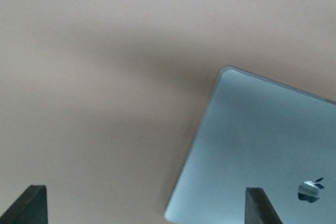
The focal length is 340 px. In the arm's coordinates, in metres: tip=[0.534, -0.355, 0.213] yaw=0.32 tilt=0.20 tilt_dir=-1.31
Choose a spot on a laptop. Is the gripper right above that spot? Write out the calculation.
Laptop: pixel (305, 171)
Going straight down, the gripper lands at: (161, 65)
Error right in the image: about 0.169 m
Error up in the image: about -0.132 m
Image right, in the arm's axes = (cos(yaw), sin(yaw)) = (cos(0.32), sin(0.32)) = (0.949, 0.315)
Image up, in the arm's axes = (-sin(yaw), cos(yaw)) = (-0.315, 0.949)
Move = error right * image right + error up * image up = 0.169 * (0.949, 0.315) + (-0.132) * (-0.315, 0.949) = (0.202, -0.072) m
Goal = tip + move = (0.534, -0.355) + (0.202, -0.072) = (0.736, -0.427) m
Length of the move = sqrt(0.202^2 + (-0.072)^2) = 0.214 m
Lined up (within 0.02 m)? 0.214 >= 0.02, so no
